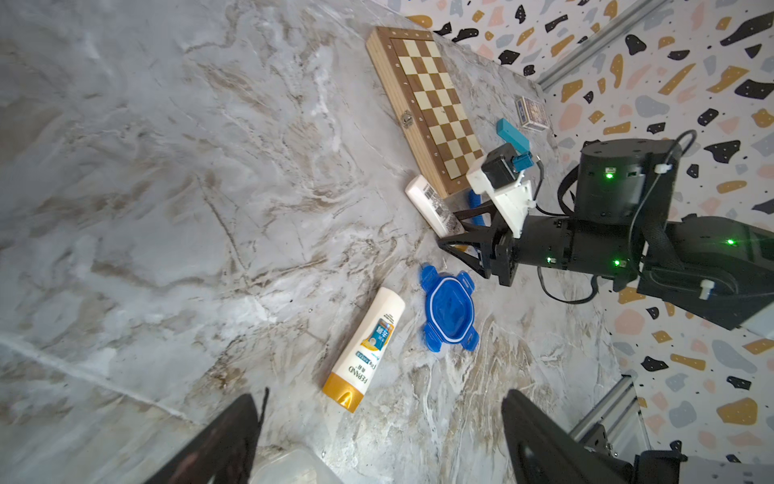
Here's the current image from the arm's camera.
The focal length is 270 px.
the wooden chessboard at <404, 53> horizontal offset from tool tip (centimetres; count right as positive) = 3
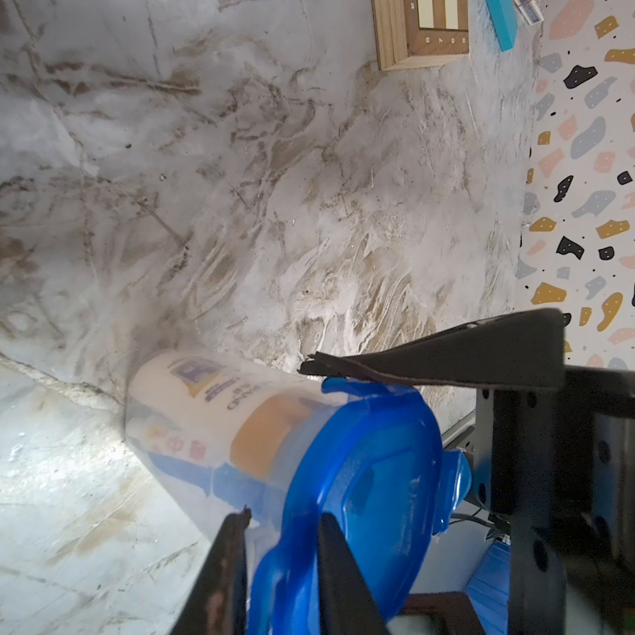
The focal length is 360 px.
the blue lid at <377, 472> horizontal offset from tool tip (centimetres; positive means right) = 3
